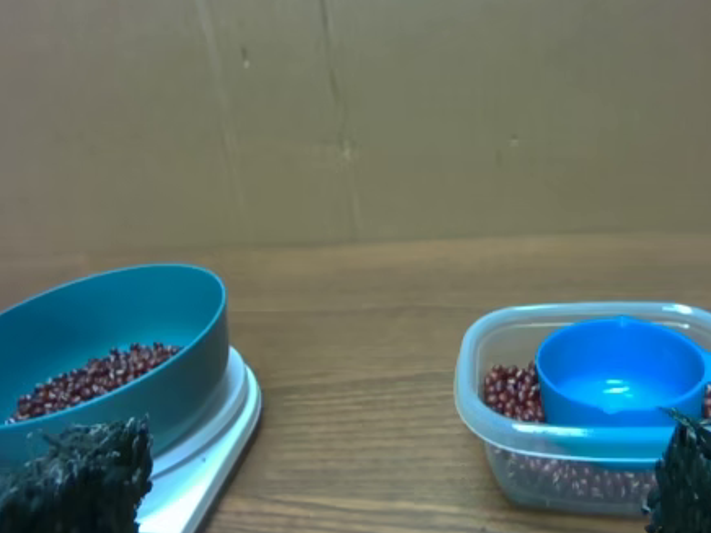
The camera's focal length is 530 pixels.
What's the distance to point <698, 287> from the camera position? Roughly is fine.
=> Roughly 448 mm
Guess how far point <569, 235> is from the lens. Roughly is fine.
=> Roughly 587 mm
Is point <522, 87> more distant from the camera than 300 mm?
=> Yes
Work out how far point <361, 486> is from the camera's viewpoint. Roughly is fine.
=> Roughly 321 mm
